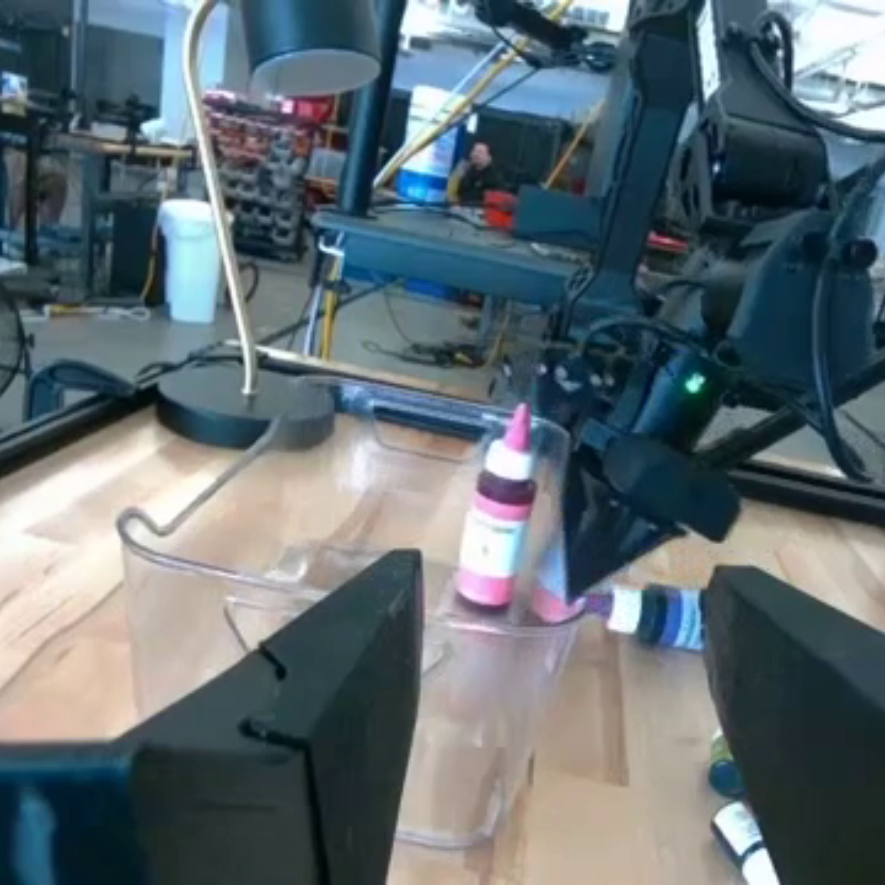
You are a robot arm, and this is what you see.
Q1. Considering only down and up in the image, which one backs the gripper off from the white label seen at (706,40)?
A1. down

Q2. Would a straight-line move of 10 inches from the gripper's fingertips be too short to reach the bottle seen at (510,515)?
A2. no

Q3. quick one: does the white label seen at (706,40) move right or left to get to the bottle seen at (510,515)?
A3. left

